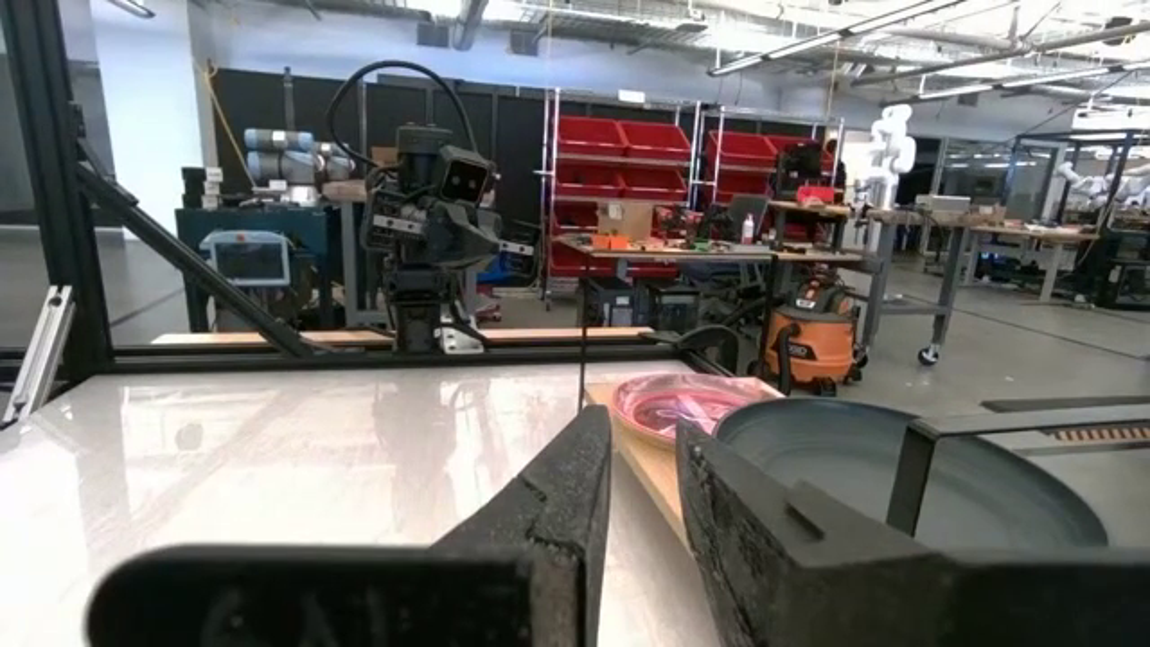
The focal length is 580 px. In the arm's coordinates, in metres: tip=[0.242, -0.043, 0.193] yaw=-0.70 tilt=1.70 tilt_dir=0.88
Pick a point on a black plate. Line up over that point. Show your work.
Black plate: at (823, 443)
Going straight down, the gripper lands: below the image
Error right in the image ≈ 0.150 m
Error up in the image ≈ 0.240 m
Image right, in the arm's axes = (cos(yaw), sin(yaw)) = (cos(-0.70), sin(-0.70)) = (0.765, -0.644)
Image up, in the arm's axes = (-sin(yaw), cos(yaw)) = (0.644, 0.765)
Move = error right * image right + error up * image up = 0.150 * (0.765, -0.644) + 0.240 * (0.644, 0.765) = (0.269, 0.087) m
New position = tip + move = (0.242, -0.043) + (0.269, 0.087) = (0.511, 0.044) m
Length of the move = sqrt(0.269^2 + 0.087^2) = 0.283 m
Lined up to begin with (within 0.02 m)? 0.283 >= 0.02, so no
